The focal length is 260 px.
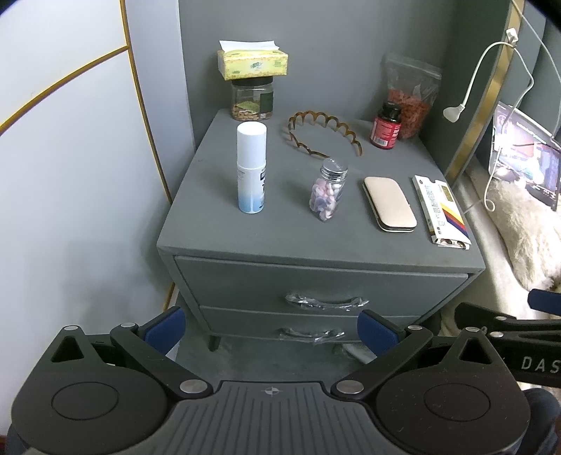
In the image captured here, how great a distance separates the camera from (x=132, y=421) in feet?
0.13

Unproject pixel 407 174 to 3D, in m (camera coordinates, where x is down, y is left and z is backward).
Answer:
(-0.161, -0.293, -0.492)

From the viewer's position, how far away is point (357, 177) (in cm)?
47.1

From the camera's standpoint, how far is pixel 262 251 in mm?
360

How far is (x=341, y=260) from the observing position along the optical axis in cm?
35.9

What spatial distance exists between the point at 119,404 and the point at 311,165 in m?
0.49

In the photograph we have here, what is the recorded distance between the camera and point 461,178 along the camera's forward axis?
1.657ft

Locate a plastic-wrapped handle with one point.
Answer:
(324, 302)

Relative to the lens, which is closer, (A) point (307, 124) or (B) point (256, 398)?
(B) point (256, 398)

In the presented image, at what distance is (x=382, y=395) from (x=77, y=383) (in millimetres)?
79

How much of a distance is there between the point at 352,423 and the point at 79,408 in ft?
0.21

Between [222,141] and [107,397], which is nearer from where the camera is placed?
[107,397]

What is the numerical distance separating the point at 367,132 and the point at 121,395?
2.225 ft

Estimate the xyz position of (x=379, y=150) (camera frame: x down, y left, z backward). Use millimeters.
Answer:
(-225, -246, -533)

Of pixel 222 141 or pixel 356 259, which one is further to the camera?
pixel 222 141

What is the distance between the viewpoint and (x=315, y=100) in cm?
66.8

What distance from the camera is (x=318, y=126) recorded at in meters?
0.57

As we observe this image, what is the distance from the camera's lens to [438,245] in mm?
386
